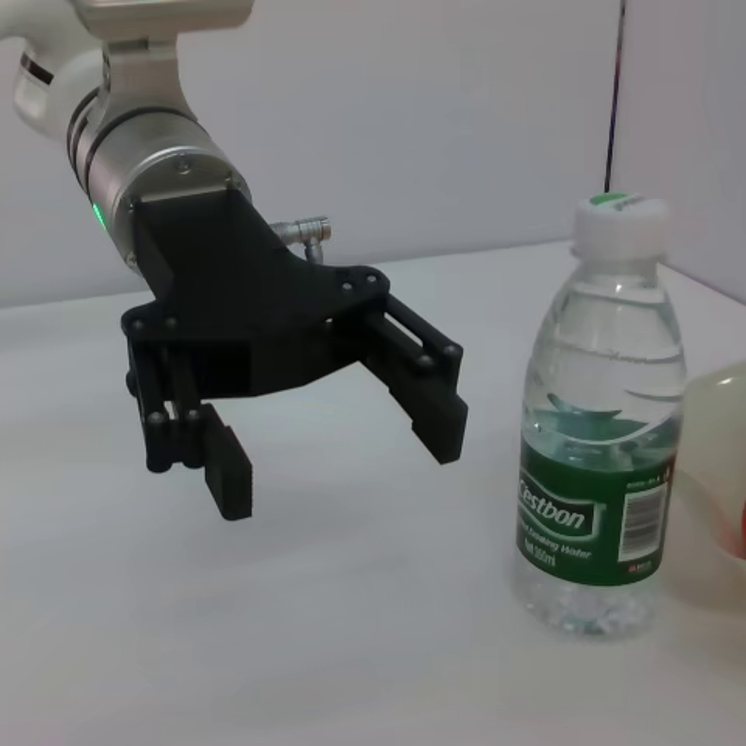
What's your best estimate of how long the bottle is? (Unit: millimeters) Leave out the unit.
180
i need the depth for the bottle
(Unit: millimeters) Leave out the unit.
350
